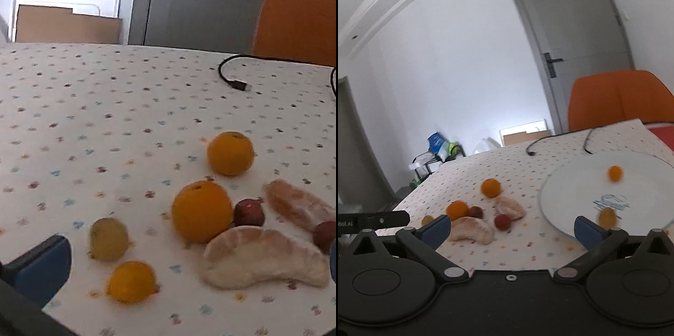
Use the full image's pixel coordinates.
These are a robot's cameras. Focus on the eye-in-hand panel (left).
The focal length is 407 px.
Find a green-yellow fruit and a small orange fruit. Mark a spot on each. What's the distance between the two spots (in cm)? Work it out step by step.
Green-yellow fruit: pixel (109, 239), depth ≈ 23.7 cm
Small orange fruit: pixel (131, 282), depth ≈ 21.6 cm
Difference across the image ≈ 2.6 cm
Depth difference = 23.7 - 21.6 = 2.1 cm
Distance = √(difference across the image² + depth difference²) = √(2.6² + 2.1²) = 3.3 cm
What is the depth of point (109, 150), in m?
0.342
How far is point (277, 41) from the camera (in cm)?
74.6
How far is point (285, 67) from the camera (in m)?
0.604
